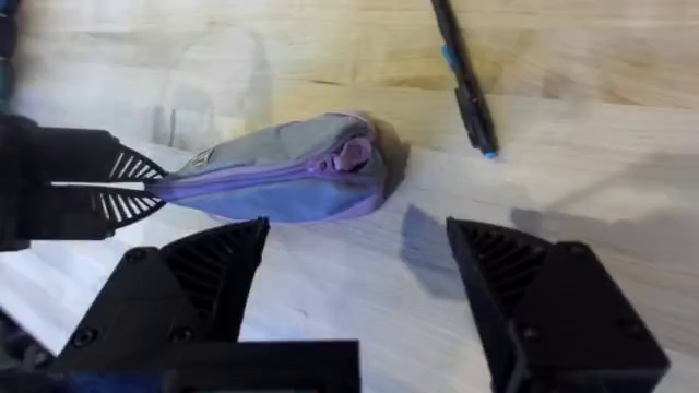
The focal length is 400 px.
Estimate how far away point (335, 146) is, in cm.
26.4
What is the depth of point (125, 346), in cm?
10.3
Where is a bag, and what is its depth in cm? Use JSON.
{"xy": [297, 174], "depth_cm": 26.3}
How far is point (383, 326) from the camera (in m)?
0.33
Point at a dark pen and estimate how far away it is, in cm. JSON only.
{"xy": [470, 94], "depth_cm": 28.7}
